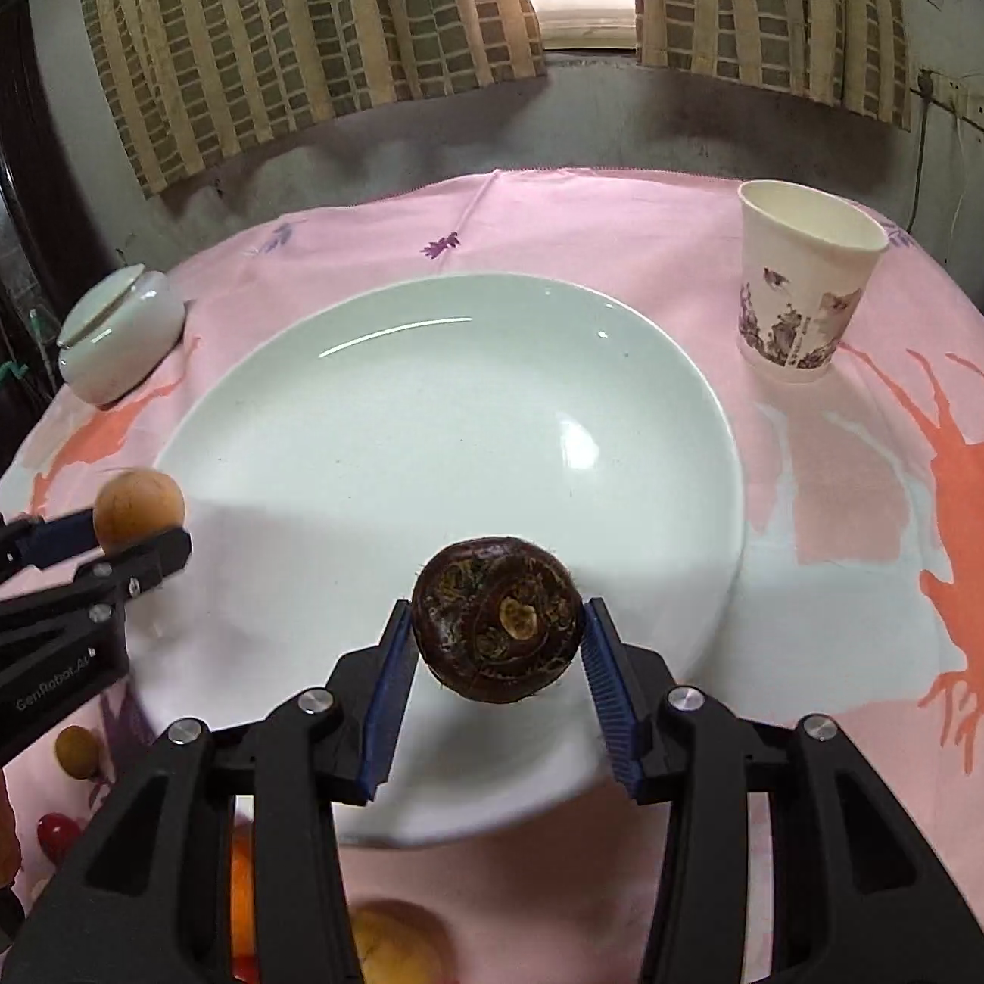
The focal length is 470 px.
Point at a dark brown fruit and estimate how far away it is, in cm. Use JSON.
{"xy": [498, 616], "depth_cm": 10.7}
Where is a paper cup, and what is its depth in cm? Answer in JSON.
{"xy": [813, 247], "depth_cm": 13.0}
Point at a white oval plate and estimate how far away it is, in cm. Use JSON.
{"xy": [422, 415], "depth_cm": 21.0}
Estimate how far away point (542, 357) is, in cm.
21.1
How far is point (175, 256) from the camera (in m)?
0.902
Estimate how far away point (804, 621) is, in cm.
13.2
